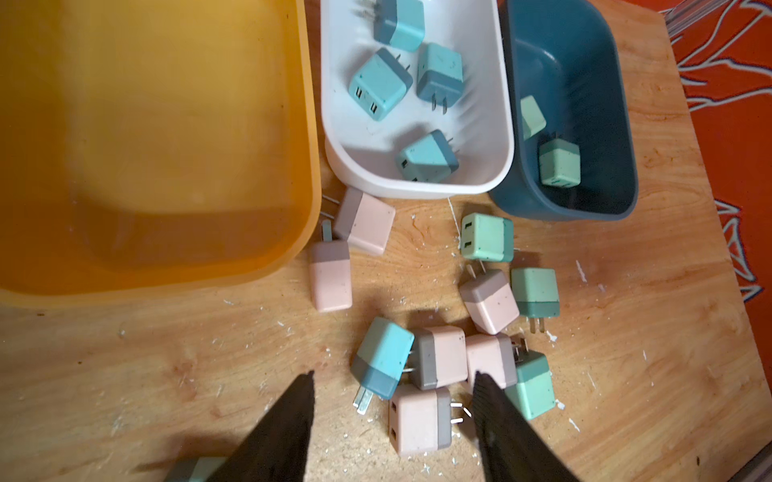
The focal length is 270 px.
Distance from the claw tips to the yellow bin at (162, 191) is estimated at 20 cm.
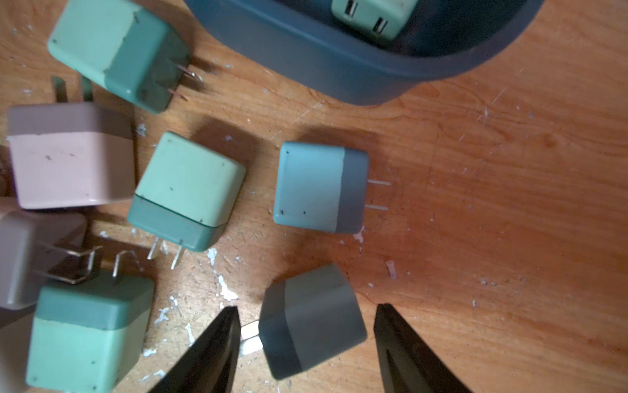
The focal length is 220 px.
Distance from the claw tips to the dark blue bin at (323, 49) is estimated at 10 cm.
